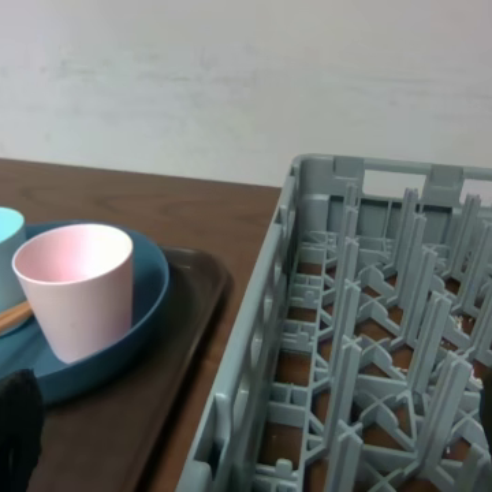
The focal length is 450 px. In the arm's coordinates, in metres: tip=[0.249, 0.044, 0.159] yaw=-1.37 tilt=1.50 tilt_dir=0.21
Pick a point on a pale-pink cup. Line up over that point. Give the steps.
Pale-pink cup: pixel (71, 264)
Going straight down, the gripper lands: below the picture
Error right in the picture ≈ -0.134 m
Error up in the picture ≈ 0.209 m
Picture right, in the arm's axes = (cos(yaw), sin(yaw)) = (cos(-1.37), sin(-1.37)) = (0.199, -0.980)
Picture up, in the arm's axes = (-sin(yaw), cos(yaw)) = (0.980, 0.199)
Move = error right × picture right + error up × picture up = -0.134 × (0.199, -0.980) + 0.209 × (0.980, 0.199) = (0.178, 0.173) m
New position = tip + move = (0.249, 0.044) + (0.178, 0.173) = (0.427, 0.217) m
Distance to move = √(0.178² + 0.173²) = 0.248 m
Already lined up (within 0.02 m)? 0.248 ≥ 0.02, so no
